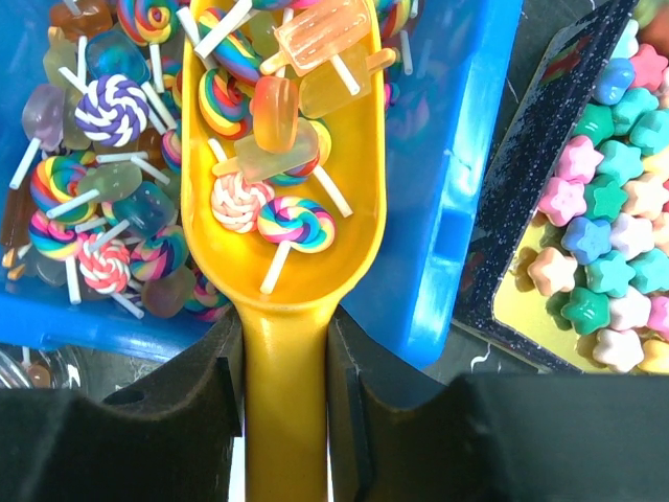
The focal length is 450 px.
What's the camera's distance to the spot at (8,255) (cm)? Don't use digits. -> Fifteen centimetres.
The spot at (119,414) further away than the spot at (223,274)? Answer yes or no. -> No.
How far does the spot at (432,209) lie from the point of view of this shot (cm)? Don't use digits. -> Twelve centimetres.
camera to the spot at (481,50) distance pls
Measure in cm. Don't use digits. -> Twelve centimetres.
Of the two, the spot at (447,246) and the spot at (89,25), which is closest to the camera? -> The spot at (447,246).
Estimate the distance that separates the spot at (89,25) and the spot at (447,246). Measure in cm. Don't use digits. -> Fifteen centimetres.
